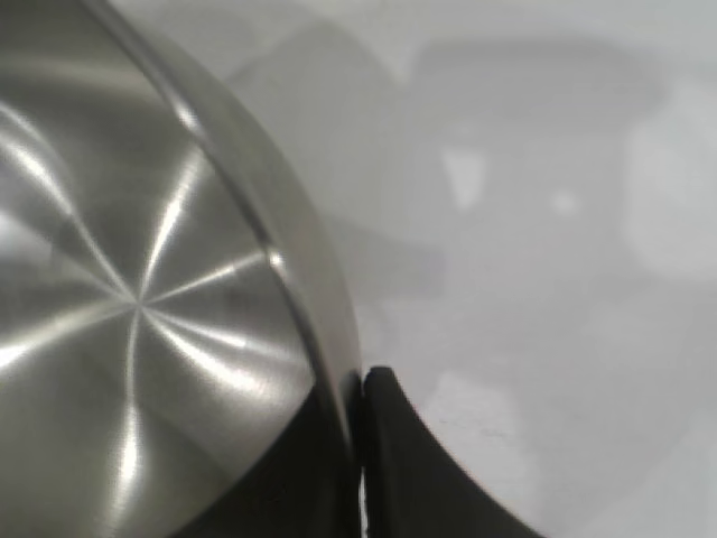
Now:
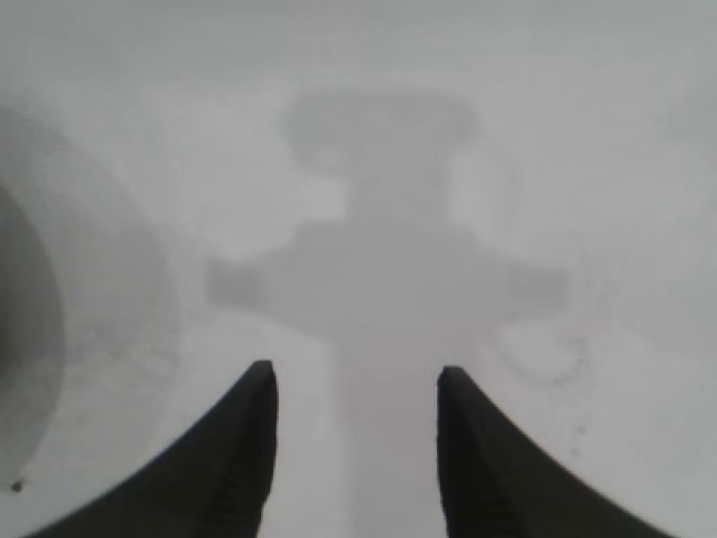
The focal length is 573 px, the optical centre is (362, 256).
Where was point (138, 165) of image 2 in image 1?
[482, 189]
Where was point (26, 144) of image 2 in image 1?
[356, 143]
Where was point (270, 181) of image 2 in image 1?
[656, 236]
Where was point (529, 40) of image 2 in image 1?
out of view
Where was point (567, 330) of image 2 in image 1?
out of view
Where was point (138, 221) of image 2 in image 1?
[467, 255]
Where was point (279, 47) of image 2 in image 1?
out of view
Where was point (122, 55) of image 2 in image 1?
[494, 51]
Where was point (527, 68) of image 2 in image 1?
out of view
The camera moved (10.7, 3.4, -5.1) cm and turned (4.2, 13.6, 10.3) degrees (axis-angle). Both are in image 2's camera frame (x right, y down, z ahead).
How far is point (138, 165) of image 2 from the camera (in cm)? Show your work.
In image 1: (482, 189)
Lens distortion: small
Corrected for the turn = (482, 189) rotated by (-4.2, -13.6, -10.3) degrees = (335, 224)
Disparity in x = 335 − 138 = 197 px
Pixels from centre = 335 − 362 = -27 px
Depth = (focal length × move right − pixels from centre × move ahead) ÷ disparity = (573 × 10.7 − (-27) × (-5.1)) ÷ 197 = (6131.1 − 137.7) ÷ 197 = 5993.4 ÷ 197 = 30.4 cm
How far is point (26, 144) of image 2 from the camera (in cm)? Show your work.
In image 1: (356, 143)
Lens distortion: small
Corrected for the turn = (356, 143) rotated by (-4.2, -13.6, -10.3) degrees = (201, 198)
Disparity in x = 201 − 26 = 175 px
Pixels from centre = 201 − 362 = -161 px
Depth = (focal length × move right − pixels from centre × move ahead) ÷ disparity = (573 × 10.7 − (-161) × (-5.1)) ÷ 175 = (6131.1 − 821.1) ÷ 175 = 5310 ÷ 175 = 30.3 cm
